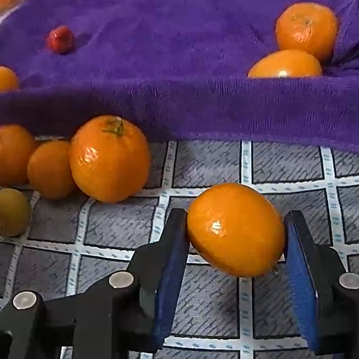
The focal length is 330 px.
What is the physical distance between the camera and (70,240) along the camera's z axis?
0.17 meters

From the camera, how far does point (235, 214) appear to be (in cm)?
10.4

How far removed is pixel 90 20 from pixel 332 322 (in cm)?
31.4

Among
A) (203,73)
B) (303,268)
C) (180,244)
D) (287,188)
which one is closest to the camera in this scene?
(303,268)

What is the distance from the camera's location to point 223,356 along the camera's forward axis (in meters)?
0.12

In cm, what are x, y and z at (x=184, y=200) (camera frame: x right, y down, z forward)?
(0.3, 1.1, 16.7)

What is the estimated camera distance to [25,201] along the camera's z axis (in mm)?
178

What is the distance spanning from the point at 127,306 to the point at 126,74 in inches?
7.17

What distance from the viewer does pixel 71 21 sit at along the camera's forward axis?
0.29 meters

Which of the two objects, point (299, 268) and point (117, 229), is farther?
point (117, 229)

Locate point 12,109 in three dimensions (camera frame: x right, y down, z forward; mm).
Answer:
(-116, -43, 199)

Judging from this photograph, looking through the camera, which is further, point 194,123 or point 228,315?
point 194,123

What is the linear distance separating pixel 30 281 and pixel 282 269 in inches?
5.11

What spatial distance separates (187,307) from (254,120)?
0.10 meters

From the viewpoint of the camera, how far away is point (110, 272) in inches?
6.04

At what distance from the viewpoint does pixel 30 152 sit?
7.26 inches

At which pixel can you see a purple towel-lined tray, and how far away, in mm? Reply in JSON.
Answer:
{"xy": [178, 105], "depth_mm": 166}

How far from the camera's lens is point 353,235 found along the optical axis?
0.426ft
